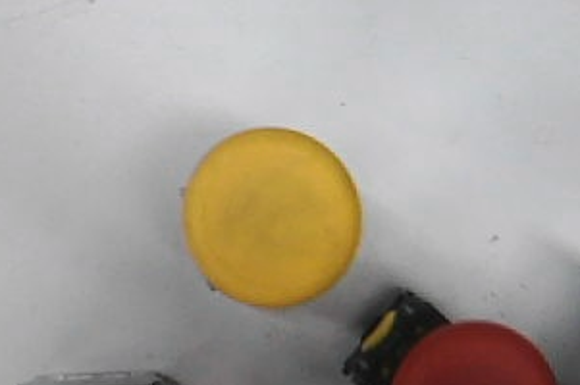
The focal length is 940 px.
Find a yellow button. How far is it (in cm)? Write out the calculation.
Position in the image: (272, 201)
Edge pixels: (272, 129), (272, 307)
Span in the image = 307 - 129 = 178 px
Actual span ≈ 3.8 cm
Distance from the camera = focal length * actual span / span in the image = 940 * 3.8 / 178 = 20.1 cm
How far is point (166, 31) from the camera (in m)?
0.267
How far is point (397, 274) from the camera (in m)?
0.279
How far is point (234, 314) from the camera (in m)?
0.273
